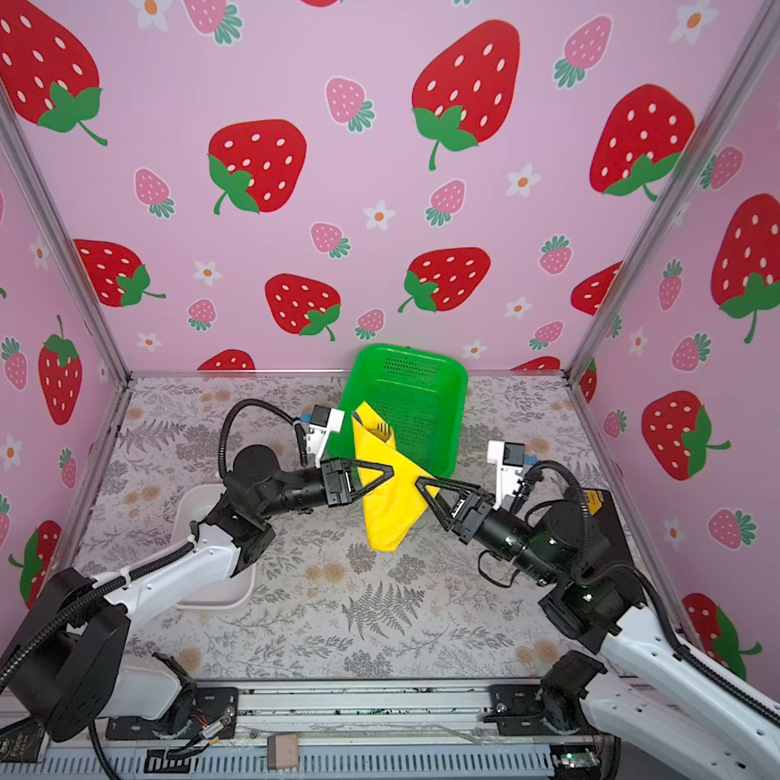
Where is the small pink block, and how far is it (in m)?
(281, 750), 0.701 m
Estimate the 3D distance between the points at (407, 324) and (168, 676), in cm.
88.5
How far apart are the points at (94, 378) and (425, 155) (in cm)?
90.4
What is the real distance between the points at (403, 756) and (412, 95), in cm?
106.4
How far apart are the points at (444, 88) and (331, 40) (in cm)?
20.0
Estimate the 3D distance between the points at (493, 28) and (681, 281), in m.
0.572
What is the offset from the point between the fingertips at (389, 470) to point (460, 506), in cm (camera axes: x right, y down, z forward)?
8.5, 4.0, -6.2
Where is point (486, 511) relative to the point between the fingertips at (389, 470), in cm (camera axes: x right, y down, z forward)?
11.0, 4.2, -8.9
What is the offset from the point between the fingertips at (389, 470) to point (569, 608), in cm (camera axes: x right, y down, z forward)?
19.2, 14.6, -13.2
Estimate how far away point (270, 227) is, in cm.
96.5
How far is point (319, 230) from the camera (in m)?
0.991
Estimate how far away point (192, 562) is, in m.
0.542
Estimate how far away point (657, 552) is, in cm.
97.6
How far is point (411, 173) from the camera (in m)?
0.899
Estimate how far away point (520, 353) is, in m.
1.239
